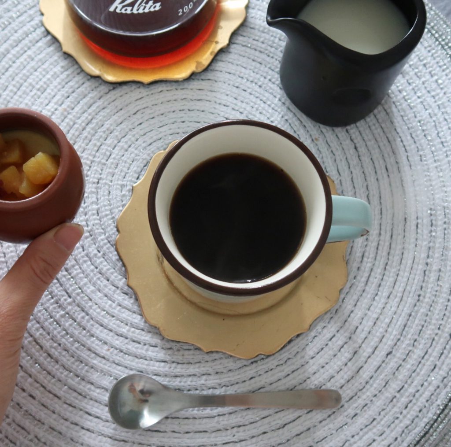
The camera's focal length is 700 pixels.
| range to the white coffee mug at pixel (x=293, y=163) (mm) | 326 |
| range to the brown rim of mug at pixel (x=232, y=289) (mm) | 293 |
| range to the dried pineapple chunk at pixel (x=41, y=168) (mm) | 302 |
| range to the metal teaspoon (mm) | 336 |
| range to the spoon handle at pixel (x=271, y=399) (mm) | 338 |
